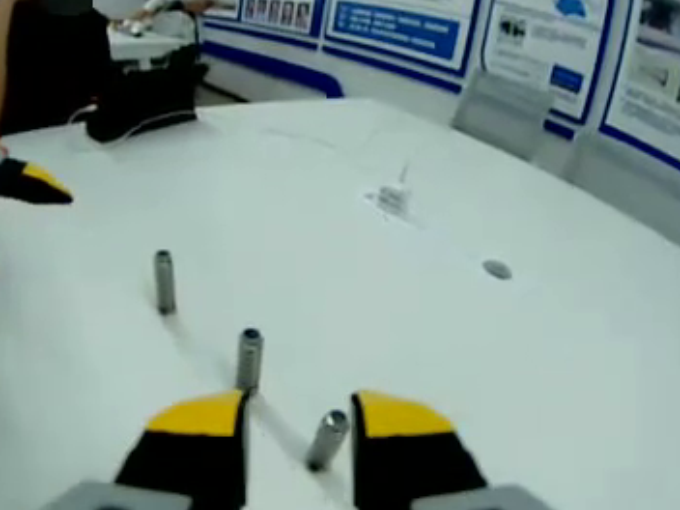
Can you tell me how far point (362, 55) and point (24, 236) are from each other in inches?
103.71

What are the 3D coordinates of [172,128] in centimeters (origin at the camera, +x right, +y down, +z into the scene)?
(-30.9, -23.0, 67.9)

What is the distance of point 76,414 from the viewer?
0.694 ft

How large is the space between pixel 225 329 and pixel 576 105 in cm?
206.7

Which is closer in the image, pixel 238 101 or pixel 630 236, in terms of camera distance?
pixel 630 236

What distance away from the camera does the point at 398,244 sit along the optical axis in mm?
483

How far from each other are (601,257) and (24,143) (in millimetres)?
982

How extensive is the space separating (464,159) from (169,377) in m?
0.770

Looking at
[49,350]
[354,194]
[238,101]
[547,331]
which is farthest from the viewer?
[238,101]

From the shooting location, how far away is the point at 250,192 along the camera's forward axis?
523 mm

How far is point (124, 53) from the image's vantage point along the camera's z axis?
66.05 inches

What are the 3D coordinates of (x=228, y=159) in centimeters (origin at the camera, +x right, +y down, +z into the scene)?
(-17.2, -14.7, 59.9)

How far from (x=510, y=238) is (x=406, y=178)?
0.208 m

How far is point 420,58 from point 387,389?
7.835 feet

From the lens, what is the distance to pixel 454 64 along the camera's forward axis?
82.90 inches

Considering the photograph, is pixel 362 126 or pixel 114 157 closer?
pixel 114 157

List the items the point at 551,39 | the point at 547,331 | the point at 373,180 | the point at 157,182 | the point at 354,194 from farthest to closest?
the point at 551,39 → the point at 373,180 → the point at 354,194 → the point at 157,182 → the point at 547,331

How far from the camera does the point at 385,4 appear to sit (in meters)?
2.258

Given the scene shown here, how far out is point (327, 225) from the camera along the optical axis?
490 millimetres

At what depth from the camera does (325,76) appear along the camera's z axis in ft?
9.328

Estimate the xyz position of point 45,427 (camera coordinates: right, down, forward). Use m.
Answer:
(-0.184, 0.120, 0.194)

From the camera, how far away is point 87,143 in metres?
0.558
